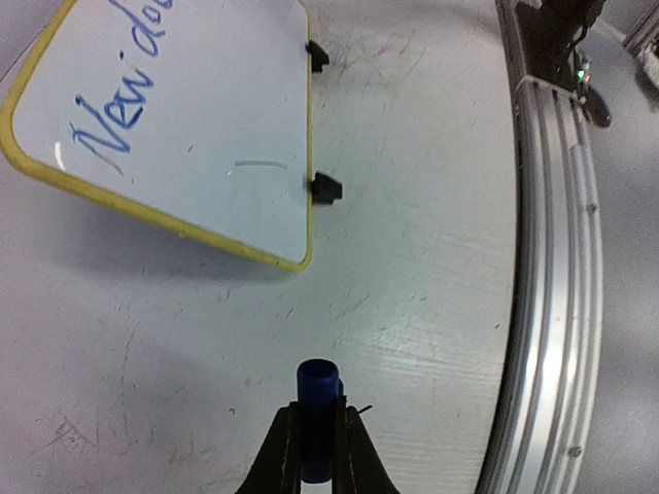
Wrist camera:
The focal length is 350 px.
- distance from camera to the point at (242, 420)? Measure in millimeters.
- 230 millimeters.
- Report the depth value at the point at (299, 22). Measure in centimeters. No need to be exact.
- 31 centimeters.
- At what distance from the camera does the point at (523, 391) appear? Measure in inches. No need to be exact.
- 9 inches.
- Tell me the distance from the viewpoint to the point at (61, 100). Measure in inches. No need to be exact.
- 4 inches.
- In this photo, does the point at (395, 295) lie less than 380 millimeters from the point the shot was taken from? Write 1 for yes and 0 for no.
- 1
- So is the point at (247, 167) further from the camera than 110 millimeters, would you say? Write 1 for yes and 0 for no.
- 1
